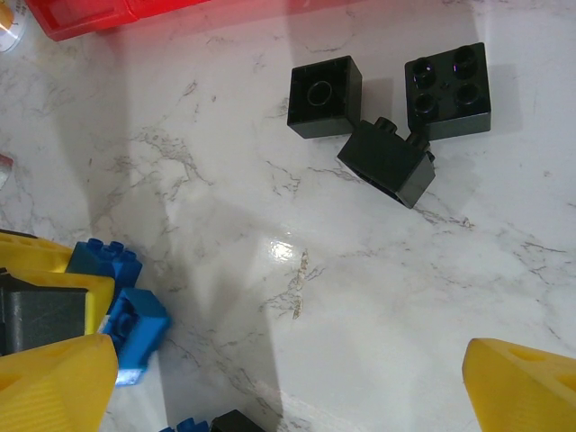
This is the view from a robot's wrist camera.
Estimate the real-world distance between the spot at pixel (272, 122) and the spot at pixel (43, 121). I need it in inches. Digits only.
10.9

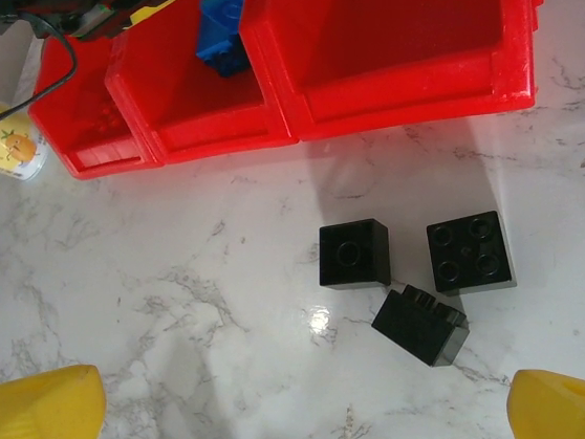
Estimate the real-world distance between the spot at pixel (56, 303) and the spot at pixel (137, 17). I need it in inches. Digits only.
11.8

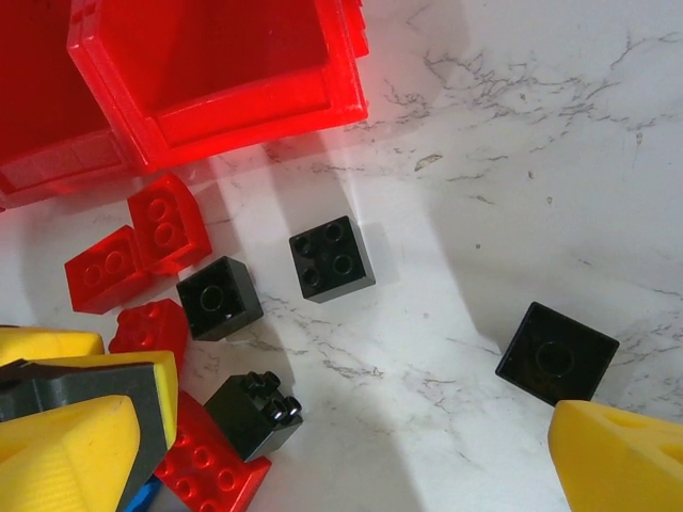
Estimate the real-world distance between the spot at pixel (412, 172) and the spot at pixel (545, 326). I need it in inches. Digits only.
3.8

